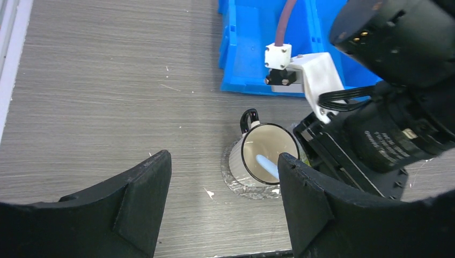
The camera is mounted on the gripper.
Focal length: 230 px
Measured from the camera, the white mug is 33.9cm away.
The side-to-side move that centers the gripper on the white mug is 6.0cm right.
